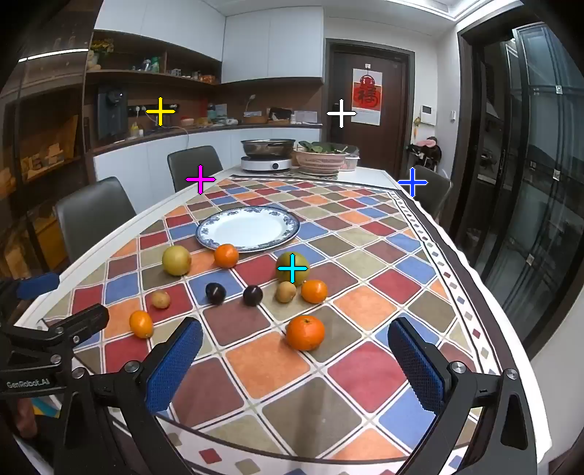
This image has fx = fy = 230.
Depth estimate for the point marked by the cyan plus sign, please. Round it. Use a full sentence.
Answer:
The depth of the point marked by the cyan plus sign is 30 cm.
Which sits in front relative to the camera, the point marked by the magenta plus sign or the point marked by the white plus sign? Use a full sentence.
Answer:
Between the point marked by the magenta plus sign and the point marked by the white plus sign, the one more in the foreground is the point marked by the magenta plus sign.
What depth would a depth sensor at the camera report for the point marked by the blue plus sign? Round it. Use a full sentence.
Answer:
The distance from the camera to the point marked by the blue plus sign comes out to 87 cm.
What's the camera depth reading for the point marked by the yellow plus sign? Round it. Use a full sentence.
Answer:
From the lens, the point marked by the yellow plus sign is about 136 cm away.
